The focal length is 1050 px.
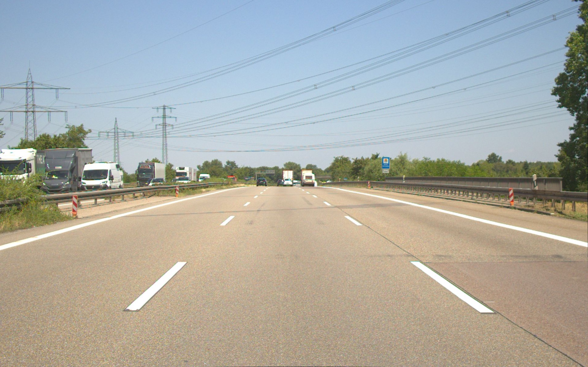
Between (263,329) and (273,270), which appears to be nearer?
(263,329)

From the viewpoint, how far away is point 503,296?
12.9 meters

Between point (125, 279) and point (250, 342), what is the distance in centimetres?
557

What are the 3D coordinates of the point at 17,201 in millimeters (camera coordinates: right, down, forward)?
(-7812, 602, 29866)

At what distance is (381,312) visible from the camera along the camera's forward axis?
11.5 m

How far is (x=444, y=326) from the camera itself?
1044 cm

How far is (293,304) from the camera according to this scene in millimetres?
12134

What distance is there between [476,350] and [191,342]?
8.29ft

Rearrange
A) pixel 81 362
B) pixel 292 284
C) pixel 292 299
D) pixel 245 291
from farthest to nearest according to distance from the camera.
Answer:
pixel 292 284, pixel 245 291, pixel 292 299, pixel 81 362

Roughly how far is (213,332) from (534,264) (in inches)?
334

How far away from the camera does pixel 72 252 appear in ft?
65.3

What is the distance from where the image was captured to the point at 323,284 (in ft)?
46.9

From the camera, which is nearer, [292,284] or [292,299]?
[292,299]

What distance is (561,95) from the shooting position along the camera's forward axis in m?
58.7

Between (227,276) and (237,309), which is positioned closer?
(237,309)

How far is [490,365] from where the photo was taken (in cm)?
836

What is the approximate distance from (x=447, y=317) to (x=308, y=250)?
9015mm

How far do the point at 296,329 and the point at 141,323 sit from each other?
5.22ft

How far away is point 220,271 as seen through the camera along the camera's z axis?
15.9 m

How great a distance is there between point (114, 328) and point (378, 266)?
7.34 metres

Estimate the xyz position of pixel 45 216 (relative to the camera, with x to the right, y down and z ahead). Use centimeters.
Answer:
(-717, 106, 3052)

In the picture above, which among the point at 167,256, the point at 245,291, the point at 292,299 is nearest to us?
the point at 292,299

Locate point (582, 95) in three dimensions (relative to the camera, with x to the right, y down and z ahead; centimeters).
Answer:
(1608, -462, 5801)
